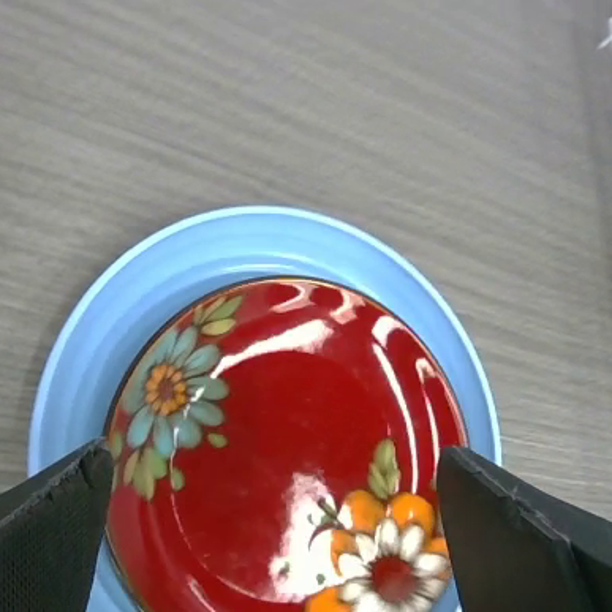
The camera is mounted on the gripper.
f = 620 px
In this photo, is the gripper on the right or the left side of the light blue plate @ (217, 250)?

right

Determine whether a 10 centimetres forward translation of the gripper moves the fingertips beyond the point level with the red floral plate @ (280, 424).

Yep

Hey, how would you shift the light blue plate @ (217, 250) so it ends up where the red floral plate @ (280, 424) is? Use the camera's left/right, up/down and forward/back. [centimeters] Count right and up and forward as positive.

2.5, -6.9, -0.2

